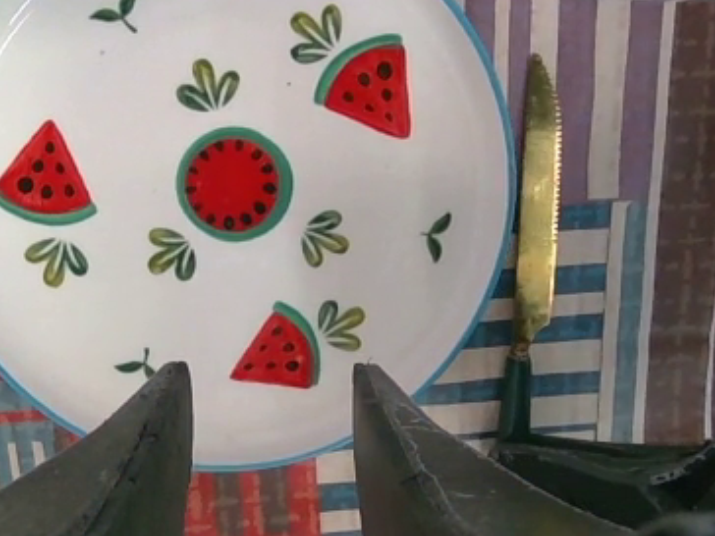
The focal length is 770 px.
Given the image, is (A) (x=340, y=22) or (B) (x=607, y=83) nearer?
(A) (x=340, y=22)

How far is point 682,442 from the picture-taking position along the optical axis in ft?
1.129

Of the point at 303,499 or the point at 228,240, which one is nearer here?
the point at 228,240

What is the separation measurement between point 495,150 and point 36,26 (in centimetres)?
16.3

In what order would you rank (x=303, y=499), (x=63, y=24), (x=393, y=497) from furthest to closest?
1. (x=303, y=499)
2. (x=63, y=24)
3. (x=393, y=497)

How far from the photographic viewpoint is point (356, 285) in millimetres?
294

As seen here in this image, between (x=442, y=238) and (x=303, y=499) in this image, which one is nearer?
(x=442, y=238)

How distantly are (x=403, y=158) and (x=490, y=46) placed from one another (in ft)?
0.170

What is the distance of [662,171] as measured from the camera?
31.2 centimetres

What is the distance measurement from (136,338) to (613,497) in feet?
0.577

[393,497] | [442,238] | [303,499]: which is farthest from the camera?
[303,499]

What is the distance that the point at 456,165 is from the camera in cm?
28.6

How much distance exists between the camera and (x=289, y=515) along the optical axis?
1.042 ft

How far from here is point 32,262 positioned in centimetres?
26.9

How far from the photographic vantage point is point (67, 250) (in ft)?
0.889

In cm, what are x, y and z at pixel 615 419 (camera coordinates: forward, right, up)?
(33.6, 10.9, -6.5)

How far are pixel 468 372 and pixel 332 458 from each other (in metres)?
0.067

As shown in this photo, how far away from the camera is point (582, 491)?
0.270 metres

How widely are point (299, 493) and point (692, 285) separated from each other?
18.3 cm

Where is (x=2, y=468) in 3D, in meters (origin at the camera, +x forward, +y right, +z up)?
(0.294, -0.143, -0.081)

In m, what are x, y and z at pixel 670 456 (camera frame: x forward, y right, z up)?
(0.267, 0.105, -0.064)

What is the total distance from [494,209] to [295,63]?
88mm

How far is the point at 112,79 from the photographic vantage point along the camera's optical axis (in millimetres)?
260
